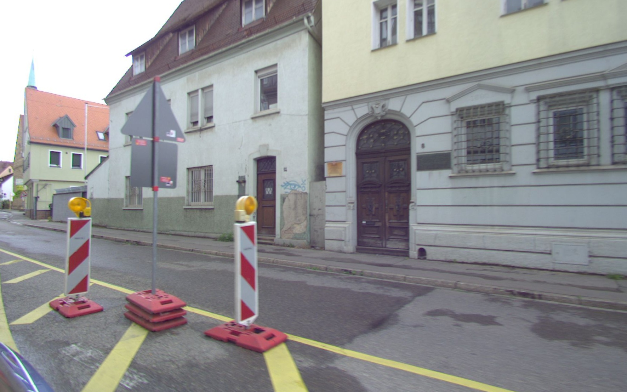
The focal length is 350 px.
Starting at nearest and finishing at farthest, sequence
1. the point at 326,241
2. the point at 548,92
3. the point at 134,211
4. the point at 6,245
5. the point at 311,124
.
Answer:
the point at 548,92 < the point at 326,241 < the point at 311,124 < the point at 6,245 < the point at 134,211

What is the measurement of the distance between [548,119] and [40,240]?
57.2 ft

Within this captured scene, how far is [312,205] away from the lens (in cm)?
1116

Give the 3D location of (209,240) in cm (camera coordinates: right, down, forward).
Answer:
(-385, 159, 1296)

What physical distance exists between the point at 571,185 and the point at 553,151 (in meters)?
0.83

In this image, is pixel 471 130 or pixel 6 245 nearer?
pixel 471 130

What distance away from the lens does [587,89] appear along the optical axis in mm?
7318

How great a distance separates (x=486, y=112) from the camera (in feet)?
28.0

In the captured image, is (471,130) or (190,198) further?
(190,198)

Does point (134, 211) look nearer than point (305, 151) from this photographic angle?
No

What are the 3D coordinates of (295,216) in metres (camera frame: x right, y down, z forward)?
(-0.58, 0.64, 11.37)

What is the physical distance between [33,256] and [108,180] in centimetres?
1096

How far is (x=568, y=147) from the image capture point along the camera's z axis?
25.4ft

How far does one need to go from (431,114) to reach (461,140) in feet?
3.19

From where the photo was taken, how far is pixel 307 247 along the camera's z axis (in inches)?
425

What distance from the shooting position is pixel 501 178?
8.14m

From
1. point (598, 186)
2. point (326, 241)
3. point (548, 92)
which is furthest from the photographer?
point (326, 241)

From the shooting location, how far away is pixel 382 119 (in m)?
10.1

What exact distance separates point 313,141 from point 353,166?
174 cm

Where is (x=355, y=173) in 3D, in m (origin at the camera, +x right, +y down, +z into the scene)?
(1.25, -0.65, 10.44)

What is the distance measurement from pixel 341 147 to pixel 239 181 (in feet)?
14.2

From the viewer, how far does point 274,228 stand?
12177 millimetres

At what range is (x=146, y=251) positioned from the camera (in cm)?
1086
